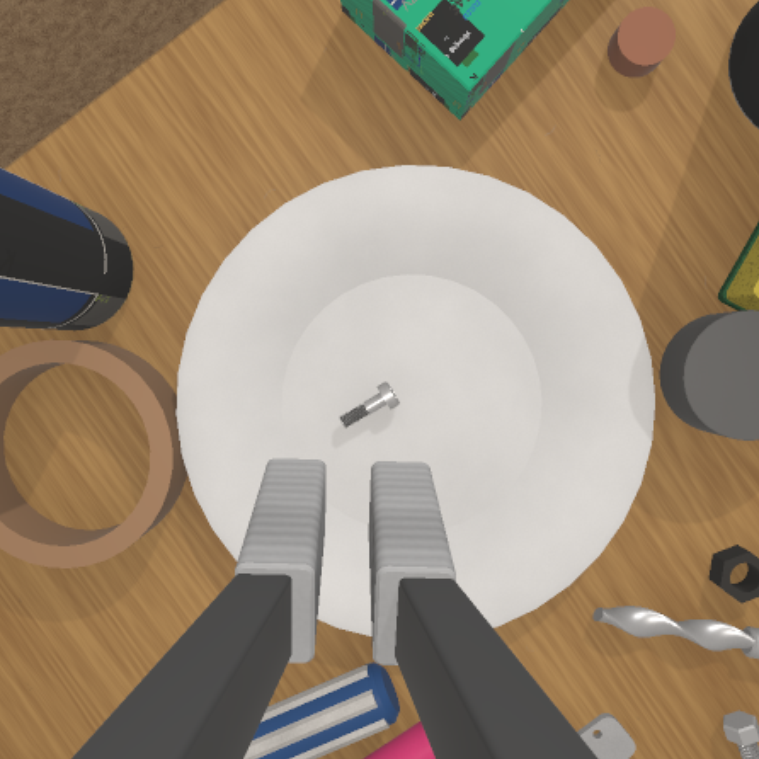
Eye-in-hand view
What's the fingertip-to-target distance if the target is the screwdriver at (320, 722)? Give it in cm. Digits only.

19.2

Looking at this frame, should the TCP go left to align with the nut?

No

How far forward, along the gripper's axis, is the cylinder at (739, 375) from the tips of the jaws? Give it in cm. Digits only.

13.8

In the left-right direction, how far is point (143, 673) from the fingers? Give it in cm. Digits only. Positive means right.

-9.5

